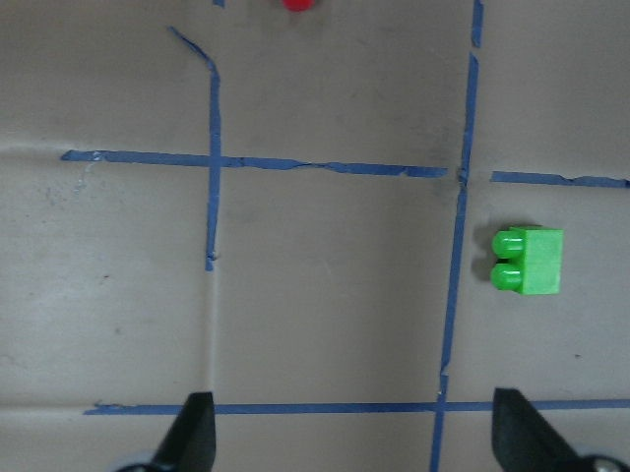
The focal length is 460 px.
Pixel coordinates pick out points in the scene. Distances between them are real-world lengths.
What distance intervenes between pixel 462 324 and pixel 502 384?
82mm

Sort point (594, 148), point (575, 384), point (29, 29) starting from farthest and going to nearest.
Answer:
1. point (575, 384)
2. point (594, 148)
3. point (29, 29)

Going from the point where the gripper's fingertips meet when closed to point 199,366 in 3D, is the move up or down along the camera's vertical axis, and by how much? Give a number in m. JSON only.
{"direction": "down", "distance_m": 0.068}

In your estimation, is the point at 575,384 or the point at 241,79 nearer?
the point at 241,79

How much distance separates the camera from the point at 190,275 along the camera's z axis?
16.87 inches

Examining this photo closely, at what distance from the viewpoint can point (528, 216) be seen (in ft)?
1.503

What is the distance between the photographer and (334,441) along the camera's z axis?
1.529ft

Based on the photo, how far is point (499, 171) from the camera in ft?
1.473

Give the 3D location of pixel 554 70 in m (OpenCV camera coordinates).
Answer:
(0.231, -0.161, 0.443)

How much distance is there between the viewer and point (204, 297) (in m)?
0.433

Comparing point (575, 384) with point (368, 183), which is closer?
point (368, 183)

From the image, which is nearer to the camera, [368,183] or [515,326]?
[368,183]

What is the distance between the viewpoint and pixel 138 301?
0.426 m

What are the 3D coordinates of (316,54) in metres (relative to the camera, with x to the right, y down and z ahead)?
(-0.001, -0.165, 0.417)

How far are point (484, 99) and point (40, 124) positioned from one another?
405 mm

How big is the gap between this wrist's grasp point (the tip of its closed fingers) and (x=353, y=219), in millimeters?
289

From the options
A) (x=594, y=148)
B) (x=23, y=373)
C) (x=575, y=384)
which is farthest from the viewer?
(x=575, y=384)

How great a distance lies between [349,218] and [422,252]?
8.0 cm

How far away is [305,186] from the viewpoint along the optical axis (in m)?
0.430

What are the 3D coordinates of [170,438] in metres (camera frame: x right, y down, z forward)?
(-0.037, 0.052, 0.117)

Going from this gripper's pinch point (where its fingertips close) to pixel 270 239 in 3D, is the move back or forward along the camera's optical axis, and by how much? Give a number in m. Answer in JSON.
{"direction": "forward", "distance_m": 0.272}

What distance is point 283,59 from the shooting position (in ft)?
1.358

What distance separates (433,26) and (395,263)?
8.88 inches

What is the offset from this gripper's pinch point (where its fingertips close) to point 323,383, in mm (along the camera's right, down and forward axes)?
(-5, 89, 297)

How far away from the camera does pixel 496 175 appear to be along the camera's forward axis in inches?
17.68

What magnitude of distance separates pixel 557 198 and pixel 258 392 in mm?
356

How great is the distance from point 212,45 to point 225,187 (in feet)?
0.411
